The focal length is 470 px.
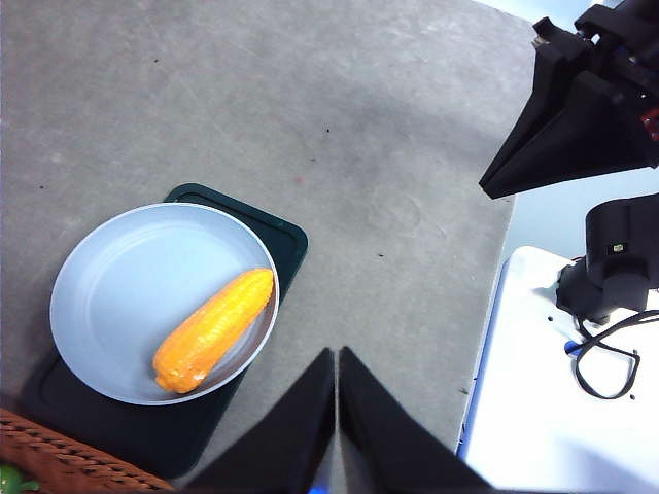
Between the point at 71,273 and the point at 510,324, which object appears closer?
the point at 71,273

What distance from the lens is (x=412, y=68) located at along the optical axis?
690 millimetres

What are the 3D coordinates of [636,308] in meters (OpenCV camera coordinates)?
(0.278, 0.056, 0.436)

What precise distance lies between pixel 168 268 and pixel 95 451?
0.609 ft

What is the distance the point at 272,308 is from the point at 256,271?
0.040 metres

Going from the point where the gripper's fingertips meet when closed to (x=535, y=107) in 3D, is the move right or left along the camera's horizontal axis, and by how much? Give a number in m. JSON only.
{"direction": "right", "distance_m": 0.106}

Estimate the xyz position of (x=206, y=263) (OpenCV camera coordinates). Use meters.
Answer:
(-0.136, 0.017, 0.485)

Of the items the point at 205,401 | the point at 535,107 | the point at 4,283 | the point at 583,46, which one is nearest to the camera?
the point at 583,46

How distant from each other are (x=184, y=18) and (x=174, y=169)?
0.274 meters

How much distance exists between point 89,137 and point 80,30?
0.194 m

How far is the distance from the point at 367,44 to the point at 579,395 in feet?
1.788

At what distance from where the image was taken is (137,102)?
589mm

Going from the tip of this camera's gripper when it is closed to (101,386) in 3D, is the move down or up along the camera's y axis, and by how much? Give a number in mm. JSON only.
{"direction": "down", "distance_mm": 86}

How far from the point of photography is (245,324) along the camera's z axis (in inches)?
17.02

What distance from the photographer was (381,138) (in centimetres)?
61.4

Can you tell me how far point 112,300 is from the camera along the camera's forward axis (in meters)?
0.453

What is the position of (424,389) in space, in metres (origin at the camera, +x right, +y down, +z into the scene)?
(0.085, 0.139, 0.458)

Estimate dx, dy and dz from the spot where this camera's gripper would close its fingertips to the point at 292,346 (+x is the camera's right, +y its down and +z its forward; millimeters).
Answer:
(-45, 68, 339)

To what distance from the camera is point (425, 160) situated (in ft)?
1.988

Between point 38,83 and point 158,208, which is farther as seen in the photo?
point 38,83

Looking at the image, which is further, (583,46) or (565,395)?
(565,395)

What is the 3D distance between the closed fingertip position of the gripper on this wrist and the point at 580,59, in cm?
19.9

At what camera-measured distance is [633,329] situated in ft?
1.696

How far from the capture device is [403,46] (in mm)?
711

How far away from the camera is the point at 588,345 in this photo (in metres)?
0.495

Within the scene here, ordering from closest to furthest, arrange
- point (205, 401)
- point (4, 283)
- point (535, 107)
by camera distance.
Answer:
point (535, 107), point (205, 401), point (4, 283)

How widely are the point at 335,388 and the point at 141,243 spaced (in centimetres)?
42.1
